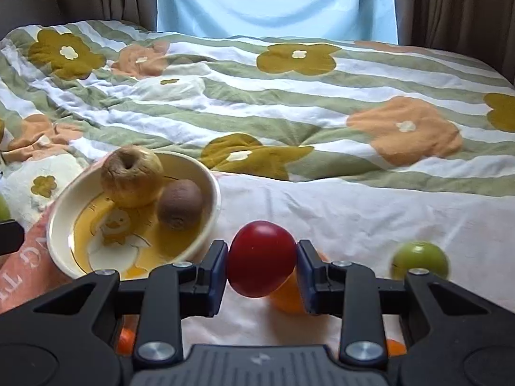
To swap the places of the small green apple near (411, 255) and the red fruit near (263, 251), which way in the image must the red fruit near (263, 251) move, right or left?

right

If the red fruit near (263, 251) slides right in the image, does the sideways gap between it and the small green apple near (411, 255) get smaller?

yes

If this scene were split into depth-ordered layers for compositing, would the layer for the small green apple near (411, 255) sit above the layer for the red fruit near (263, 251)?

no

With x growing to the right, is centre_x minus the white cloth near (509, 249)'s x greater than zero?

no

